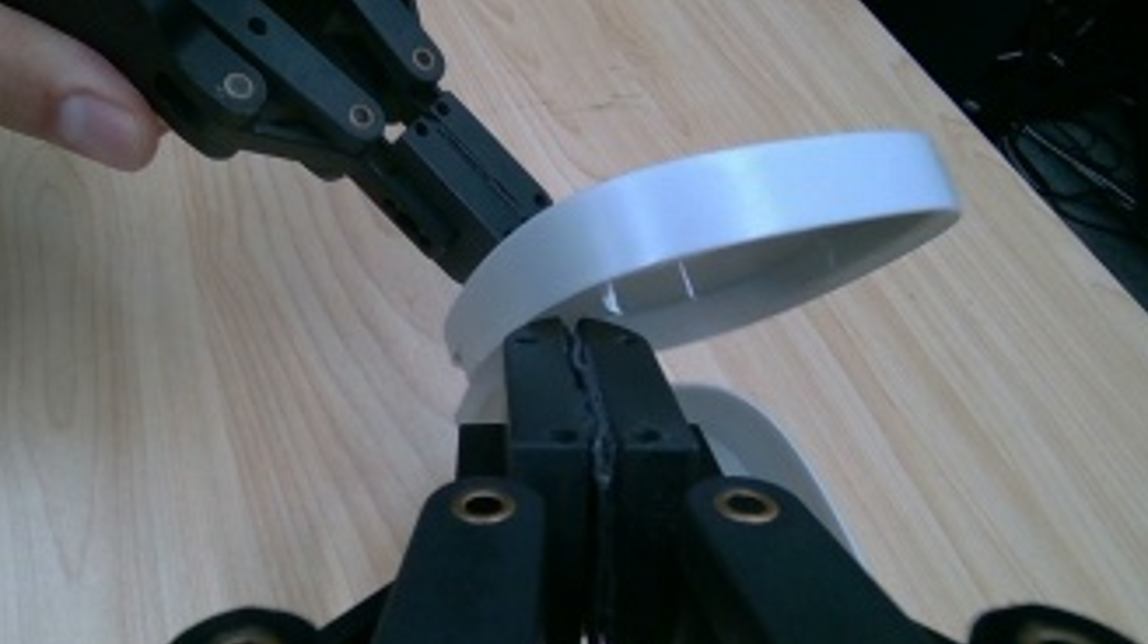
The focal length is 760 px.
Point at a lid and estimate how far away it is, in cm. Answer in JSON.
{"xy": [712, 232], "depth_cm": 8.9}
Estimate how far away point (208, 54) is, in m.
0.134
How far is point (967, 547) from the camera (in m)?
0.283
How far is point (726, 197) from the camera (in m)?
0.089
